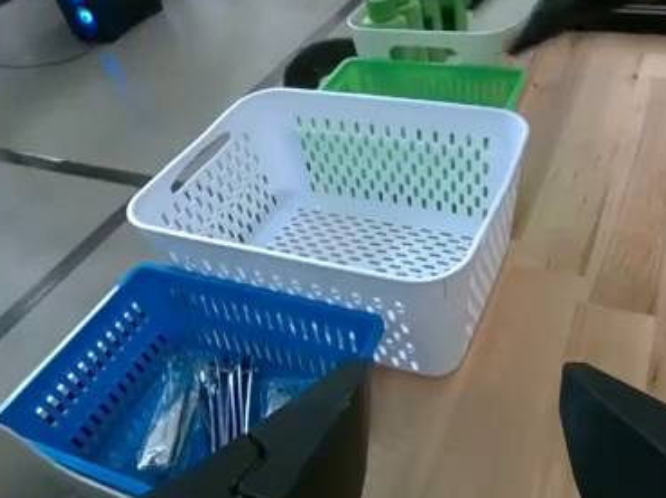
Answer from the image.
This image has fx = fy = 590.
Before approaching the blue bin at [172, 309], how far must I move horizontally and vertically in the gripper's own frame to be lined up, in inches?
It's 6.0 inches to the left and 2.6 inches down.
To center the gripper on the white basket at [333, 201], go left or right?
It's left for the white basket at [333, 201].
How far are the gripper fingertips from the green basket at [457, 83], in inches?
The green basket at [457, 83] is 15.5 inches away.
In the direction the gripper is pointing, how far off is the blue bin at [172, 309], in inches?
Estimated 8.4 inches.
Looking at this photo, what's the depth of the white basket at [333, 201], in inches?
Its depth is about 16.8 inches.
